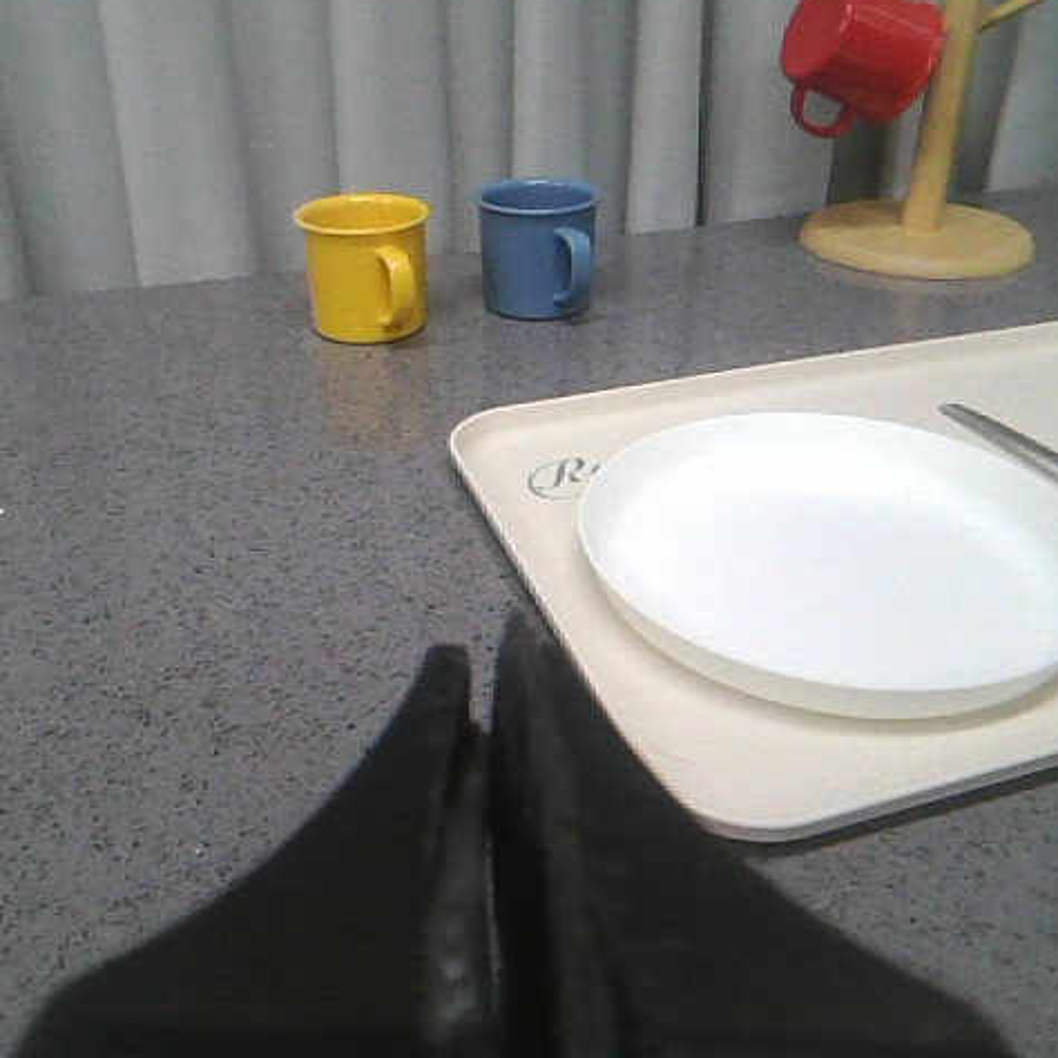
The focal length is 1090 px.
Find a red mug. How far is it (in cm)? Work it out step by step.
Pixel: (860, 43)
Edge pixels: (782, 62), (936, 62)
Size in the image = 936 - 782 = 154 px
Physical size: about 9.0 cm
Depth = focal length * physical size / size in the image = 1090 * 9.0 / 154 = 63.7 cm
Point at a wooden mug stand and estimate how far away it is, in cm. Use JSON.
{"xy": [929, 237], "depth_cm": 74.3}
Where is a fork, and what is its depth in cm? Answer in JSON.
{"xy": [1003, 434], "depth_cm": 50.2}
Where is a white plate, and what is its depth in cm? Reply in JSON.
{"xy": [840, 565], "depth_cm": 40.7}
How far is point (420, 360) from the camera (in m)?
0.604
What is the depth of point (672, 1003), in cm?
5.9
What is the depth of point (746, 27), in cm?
76.6
